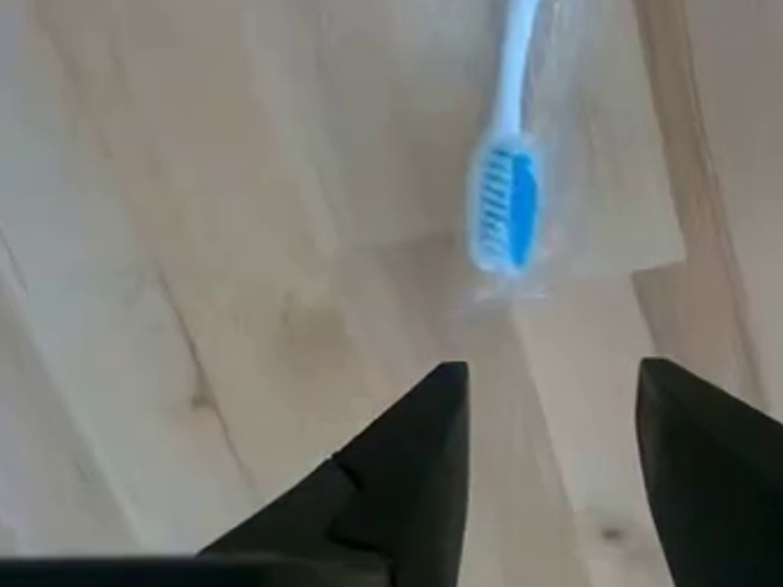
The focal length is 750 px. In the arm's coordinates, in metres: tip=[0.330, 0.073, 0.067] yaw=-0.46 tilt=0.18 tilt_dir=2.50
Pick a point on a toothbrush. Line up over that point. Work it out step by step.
Toothbrush: at (507, 164)
Going straight down, the gripper lands at: (596, 252)
Error right in the picture ≈ -0.020 m
Error up in the picture ≈ 0.021 m
Picture right, in the arm's axes = (cos(yaw), sin(yaw)) = (cos(-0.46), sin(-0.46)) = (0.896, -0.444)
Picture up, in the arm's axes = (-sin(yaw), cos(yaw)) = (0.444, 0.896)
Move = error right · picture right + error up · picture up = -0.020 · (0.896, -0.444) + 0.021 · (0.444, 0.896) = (-0.009, 0.028) m
New position = tip + move = (0.330, 0.073) + (-0.009, 0.028) = (0.321, 0.101) m
Length of the move = √((-0.009)² + 0.028²) = 0.029 m
Already lined up (within 0.02 m)? 0.029 ≥ 0.02, so no
